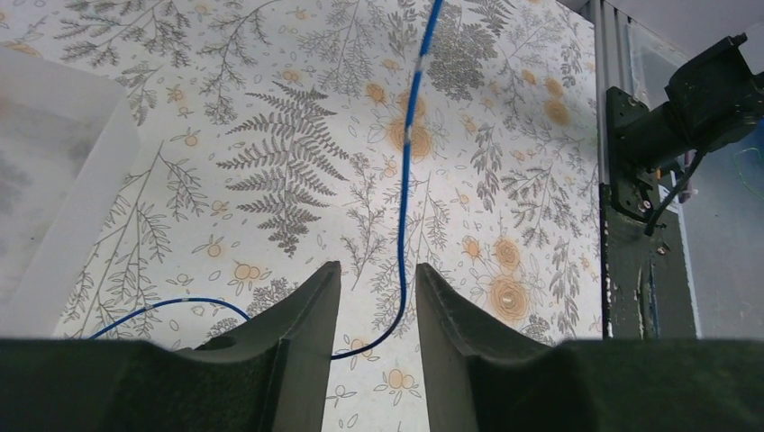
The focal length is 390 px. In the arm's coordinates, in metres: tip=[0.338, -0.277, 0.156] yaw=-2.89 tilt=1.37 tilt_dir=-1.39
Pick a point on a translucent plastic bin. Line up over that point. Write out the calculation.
Translucent plastic bin: at (68, 128)
Spot straight below the gripper: (310, 336)
Error right in the picture ≈ -0.179 m
Error up in the picture ≈ 0.122 m
Picture right, in the arm's axes = (cos(yaw), sin(yaw)) = (cos(-2.89), sin(-2.89)) = (-0.969, -0.249)
Picture up, in the arm's axes = (-sin(yaw), cos(yaw)) = (0.249, -0.969)
Move = error right · picture right + error up · picture up = -0.179 · (-0.969, -0.249) + 0.122 · (0.249, -0.969) = (0.204, -0.074) m
New position = tip + move = (0.338, -0.277) + (0.204, -0.074) = (0.542, -0.351) m
Length of the move = √(0.204² + (-0.074)²) = 0.217 m
Lined up before moving (within 0.02 m)? 0.217 ≥ 0.02, so no
